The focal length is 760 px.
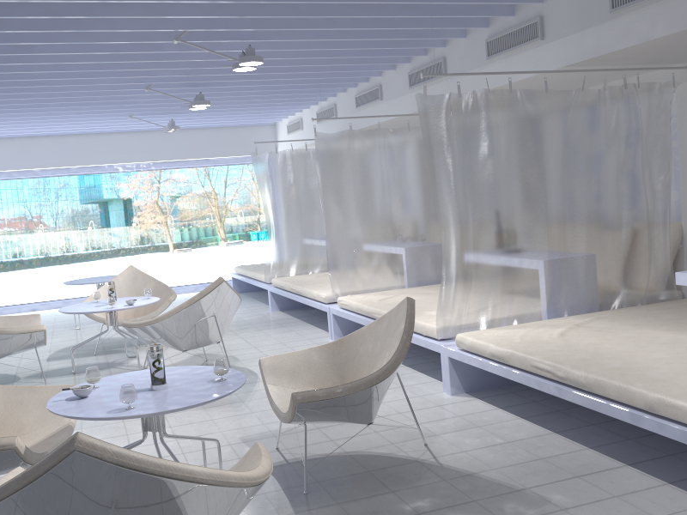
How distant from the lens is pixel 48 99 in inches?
300

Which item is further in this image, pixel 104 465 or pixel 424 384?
pixel 424 384

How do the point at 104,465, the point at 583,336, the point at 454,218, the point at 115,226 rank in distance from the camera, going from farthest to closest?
1. the point at 115,226
2. the point at 454,218
3. the point at 583,336
4. the point at 104,465

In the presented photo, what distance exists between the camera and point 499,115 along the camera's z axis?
4789mm

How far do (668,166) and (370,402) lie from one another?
3070 millimetres

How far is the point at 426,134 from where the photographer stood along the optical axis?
4.66 m

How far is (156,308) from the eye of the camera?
24.4 ft

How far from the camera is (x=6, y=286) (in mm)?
12141

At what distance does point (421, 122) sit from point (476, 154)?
416 mm

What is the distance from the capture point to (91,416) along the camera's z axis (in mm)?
2860

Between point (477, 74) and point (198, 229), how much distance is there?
9078mm

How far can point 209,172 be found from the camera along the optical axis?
13.2 m

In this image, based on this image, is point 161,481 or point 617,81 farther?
point 617,81

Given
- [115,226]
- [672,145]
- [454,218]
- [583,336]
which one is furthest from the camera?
[115,226]

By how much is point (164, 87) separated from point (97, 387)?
4627 mm

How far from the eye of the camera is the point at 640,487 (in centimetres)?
313

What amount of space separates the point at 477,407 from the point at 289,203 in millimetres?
4946

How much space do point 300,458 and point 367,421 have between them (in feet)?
1.56

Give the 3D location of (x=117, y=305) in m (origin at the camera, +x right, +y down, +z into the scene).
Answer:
(-1.85, 0.40, 6.21)

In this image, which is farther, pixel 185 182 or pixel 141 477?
pixel 185 182

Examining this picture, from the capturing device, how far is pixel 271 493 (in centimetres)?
337

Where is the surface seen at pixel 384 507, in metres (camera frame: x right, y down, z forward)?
(0.17, 1.02, 3.13)

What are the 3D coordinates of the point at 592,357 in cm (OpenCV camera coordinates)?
(121, 49, 373)
